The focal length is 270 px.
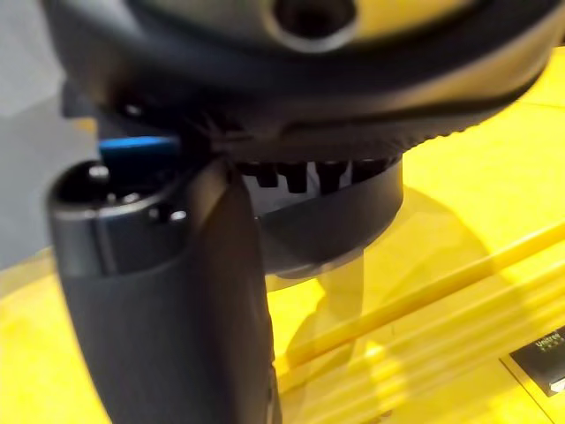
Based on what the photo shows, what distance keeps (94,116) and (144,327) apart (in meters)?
0.049

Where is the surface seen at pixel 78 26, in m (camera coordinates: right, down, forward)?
(-0.037, -0.033, 0.046)

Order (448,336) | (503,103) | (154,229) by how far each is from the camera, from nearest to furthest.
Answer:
1. (154,229)
2. (503,103)
3. (448,336)

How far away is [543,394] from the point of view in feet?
0.339

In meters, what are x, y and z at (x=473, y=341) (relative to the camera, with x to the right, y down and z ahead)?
(0.069, 0.046, 0.100)

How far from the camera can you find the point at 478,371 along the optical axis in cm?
11.8

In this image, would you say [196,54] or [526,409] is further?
[526,409]

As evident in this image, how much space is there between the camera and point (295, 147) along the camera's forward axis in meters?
0.067

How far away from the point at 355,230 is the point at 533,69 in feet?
0.290

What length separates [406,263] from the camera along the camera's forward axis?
0.126 m

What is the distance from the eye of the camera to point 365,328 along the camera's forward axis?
0.364 ft

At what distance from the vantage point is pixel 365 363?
0.099 m

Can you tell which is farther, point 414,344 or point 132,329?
point 414,344

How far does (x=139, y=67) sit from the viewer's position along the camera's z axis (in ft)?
0.164

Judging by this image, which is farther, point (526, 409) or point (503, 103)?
point (526, 409)

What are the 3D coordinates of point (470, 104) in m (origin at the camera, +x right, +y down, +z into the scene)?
(0.041, -0.025, 0.061)

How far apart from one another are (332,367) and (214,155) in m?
0.089

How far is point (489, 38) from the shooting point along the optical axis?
0.166ft

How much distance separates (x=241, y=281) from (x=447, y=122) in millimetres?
62

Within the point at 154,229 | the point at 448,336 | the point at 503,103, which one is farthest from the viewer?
the point at 448,336

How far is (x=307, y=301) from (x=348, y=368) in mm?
36

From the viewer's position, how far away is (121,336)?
0.149 ft

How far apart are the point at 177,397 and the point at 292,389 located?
2.57 inches
